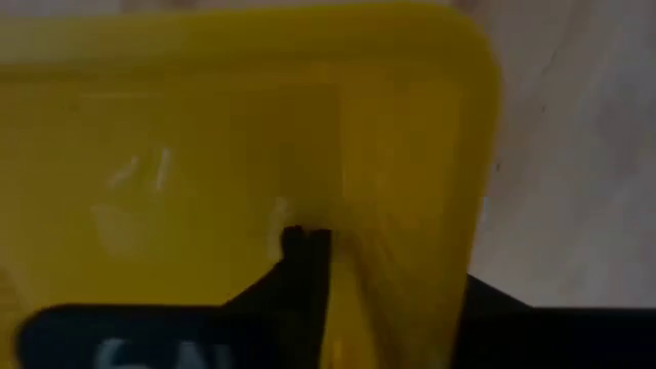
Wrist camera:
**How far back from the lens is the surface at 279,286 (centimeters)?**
6.6 cm.

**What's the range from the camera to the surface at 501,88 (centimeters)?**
The depth is 10.7 cm.

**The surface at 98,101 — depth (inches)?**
4.3 in.

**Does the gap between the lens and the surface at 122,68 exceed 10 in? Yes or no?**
no

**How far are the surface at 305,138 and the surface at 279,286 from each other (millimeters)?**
I get 58 mm.

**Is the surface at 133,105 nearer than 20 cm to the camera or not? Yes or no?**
yes

